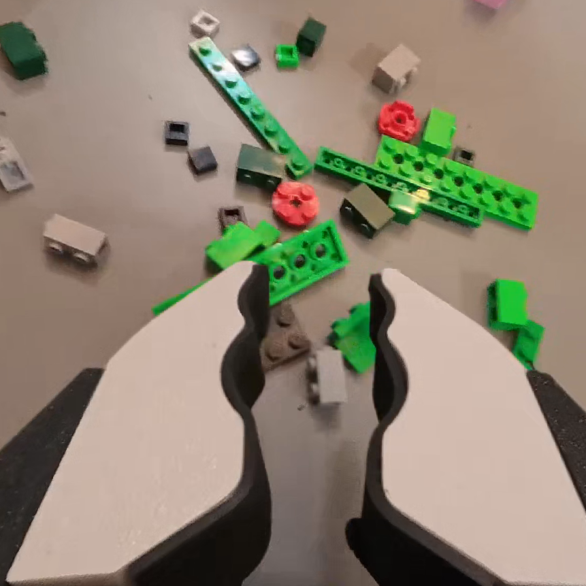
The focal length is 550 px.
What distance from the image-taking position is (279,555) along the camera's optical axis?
15.3 centimetres

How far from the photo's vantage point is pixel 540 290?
0.197 meters

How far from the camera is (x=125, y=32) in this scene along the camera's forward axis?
20.6 centimetres

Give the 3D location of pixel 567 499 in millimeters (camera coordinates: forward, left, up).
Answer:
(69, -36, -27)

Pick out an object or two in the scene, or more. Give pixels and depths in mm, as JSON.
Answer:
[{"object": "small grey brick", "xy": [328, 376], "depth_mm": 165}, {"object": "dark grey plate", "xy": [285, 339], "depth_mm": 172}]

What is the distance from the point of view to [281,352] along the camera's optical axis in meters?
0.169

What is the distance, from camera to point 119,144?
0.190m

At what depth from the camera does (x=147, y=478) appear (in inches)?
2.92

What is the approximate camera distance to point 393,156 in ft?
0.672

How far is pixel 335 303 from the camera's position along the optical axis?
0.599 feet
